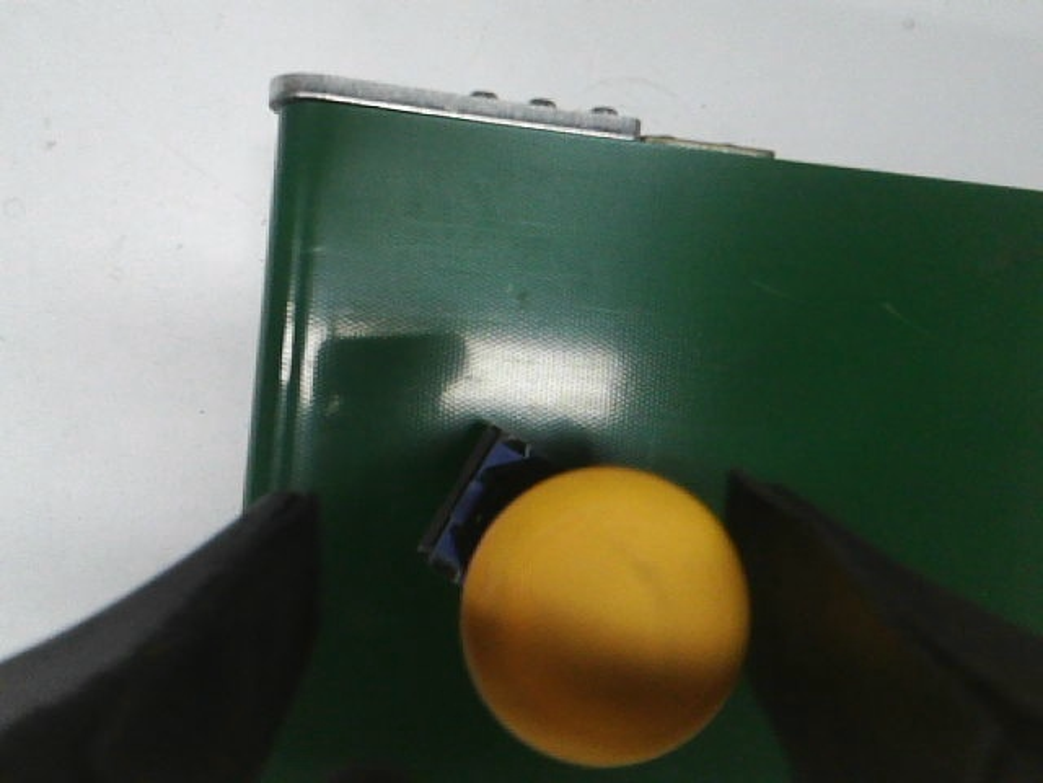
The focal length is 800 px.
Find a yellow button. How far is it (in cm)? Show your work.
Location: (603, 612)
Opposite edges: (460, 617), (748, 617)
Apparent span = 748 - 460 = 288 px
Actual span ≈ 4.2 cm
Depth = focal length × actual span / apparent span = 800 × 4.2 / 288 = 11.7 cm
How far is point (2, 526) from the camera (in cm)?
22.6
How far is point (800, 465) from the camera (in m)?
0.185
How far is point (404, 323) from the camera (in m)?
0.174
